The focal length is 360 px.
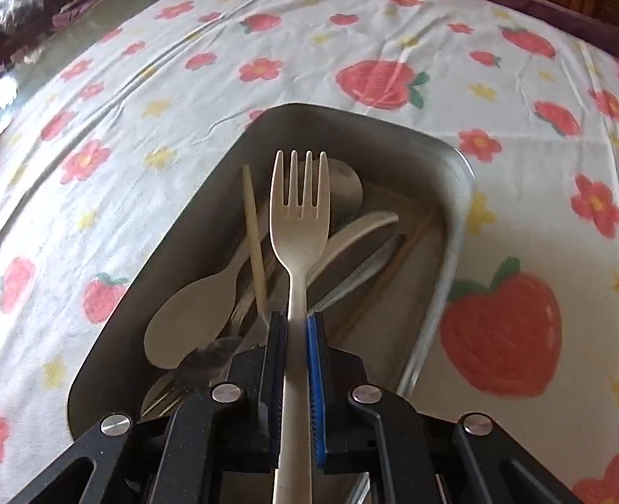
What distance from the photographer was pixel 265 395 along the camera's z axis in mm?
81

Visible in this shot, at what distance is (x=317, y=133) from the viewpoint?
203 mm

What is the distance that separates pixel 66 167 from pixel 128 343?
0.221 meters

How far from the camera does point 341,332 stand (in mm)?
181

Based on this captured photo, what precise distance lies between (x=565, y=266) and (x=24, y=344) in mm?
366

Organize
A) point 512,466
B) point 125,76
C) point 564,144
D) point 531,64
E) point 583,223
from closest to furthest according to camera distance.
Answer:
point 512,466 < point 583,223 < point 564,144 < point 531,64 < point 125,76

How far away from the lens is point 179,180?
24.3 cm

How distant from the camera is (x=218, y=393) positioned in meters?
0.077

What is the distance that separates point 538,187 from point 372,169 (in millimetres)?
128

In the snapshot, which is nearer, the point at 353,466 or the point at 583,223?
the point at 353,466

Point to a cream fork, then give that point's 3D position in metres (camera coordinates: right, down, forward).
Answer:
[299,217], at (-0.004, -0.014, 0.146)

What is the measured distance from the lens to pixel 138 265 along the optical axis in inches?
8.25

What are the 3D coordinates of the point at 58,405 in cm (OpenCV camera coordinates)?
(-15.2, 9.7, 16.4)

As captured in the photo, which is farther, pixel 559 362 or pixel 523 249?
pixel 523 249

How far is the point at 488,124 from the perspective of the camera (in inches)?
9.87

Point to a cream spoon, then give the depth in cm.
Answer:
[188,315], 16.6 cm

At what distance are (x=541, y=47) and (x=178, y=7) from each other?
1.749 ft

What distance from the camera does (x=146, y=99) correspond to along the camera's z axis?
0.998 feet

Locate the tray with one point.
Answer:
(449, 263)

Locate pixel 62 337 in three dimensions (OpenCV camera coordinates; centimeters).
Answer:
(-15.9, 5.7, 18.7)
